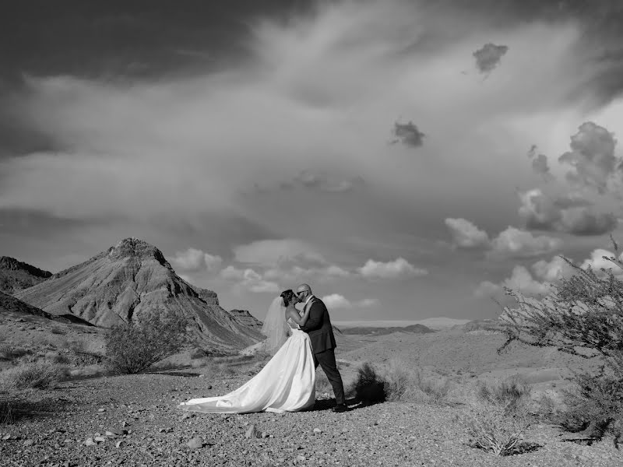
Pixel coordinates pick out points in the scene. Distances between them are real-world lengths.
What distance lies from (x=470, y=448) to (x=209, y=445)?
394 centimetres

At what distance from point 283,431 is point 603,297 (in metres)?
5.71

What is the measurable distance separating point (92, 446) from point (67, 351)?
27412 millimetres

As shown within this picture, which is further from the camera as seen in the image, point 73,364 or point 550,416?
point 73,364

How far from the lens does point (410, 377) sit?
51.5 ft

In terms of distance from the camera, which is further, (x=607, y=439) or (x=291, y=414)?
(x=291, y=414)

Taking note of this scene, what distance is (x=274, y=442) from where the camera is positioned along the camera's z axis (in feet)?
25.8

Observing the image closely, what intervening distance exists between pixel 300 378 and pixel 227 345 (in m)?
68.0

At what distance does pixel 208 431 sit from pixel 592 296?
6.61 m

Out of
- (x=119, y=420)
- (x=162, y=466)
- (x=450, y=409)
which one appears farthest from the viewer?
(x=450, y=409)

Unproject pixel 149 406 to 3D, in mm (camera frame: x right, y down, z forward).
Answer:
(-3366, 3597, 10854)

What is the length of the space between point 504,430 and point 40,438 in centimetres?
698

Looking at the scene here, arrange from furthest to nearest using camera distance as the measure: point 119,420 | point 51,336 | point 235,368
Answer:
point 51,336 → point 235,368 → point 119,420

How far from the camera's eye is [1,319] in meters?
39.8

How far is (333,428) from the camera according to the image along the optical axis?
29.3 feet

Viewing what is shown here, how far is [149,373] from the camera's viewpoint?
787 inches

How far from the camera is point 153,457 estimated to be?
6841mm

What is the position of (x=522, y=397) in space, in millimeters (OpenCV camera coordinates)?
(5600, 4360, 13696)

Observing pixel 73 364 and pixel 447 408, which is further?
pixel 73 364

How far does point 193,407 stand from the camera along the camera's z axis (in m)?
10.4

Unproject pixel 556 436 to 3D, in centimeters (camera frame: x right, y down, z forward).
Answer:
(414, 343, 870)

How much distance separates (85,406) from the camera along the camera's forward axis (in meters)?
10.6

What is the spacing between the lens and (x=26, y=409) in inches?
386
